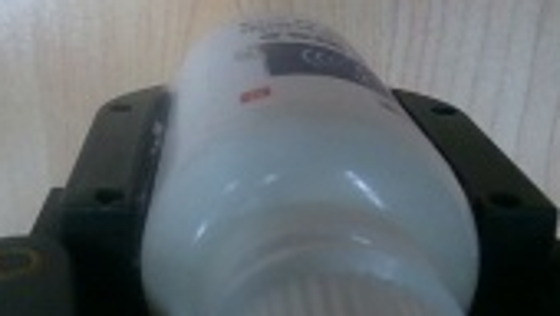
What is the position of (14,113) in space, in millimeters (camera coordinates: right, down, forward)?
(-69, -12, 179)

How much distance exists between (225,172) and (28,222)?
13.8 centimetres

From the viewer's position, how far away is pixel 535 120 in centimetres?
19.8

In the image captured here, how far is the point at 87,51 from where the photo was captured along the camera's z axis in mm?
175

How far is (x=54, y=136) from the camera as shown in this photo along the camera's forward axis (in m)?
0.18

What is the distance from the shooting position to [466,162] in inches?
3.52

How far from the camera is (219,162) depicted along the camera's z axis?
0.07 metres

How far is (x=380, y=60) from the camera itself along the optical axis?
186 mm

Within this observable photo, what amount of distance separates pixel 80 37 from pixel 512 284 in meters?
0.13

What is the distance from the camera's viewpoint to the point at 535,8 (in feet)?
0.60

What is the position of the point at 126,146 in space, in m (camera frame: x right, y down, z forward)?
(-0.020, -0.002, 0.090)

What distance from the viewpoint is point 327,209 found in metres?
0.07

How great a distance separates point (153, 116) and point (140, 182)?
17 millimetres

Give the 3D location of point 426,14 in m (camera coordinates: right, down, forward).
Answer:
(0.036, -0.036, 0.181)

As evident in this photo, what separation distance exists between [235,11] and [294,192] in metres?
0.11

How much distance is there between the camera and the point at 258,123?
0.243 feet
